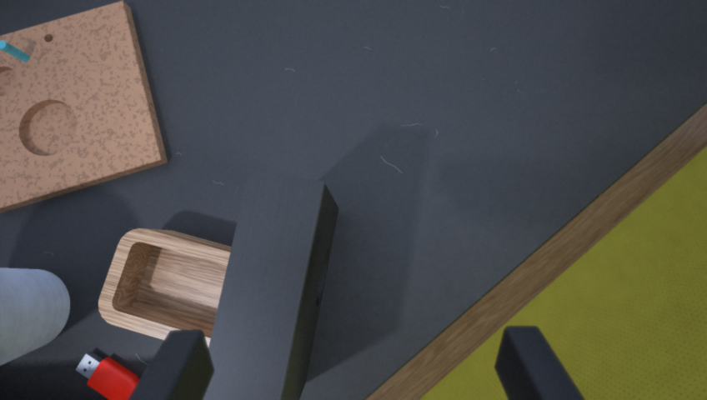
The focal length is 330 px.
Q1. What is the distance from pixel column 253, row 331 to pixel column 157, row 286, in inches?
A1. About 5.2 in.

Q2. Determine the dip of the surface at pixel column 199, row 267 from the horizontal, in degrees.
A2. About 0 deg.

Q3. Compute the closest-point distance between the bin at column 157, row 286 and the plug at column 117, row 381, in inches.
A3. About 1.3 in.

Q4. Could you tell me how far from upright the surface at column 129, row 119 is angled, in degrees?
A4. About 90 deg.

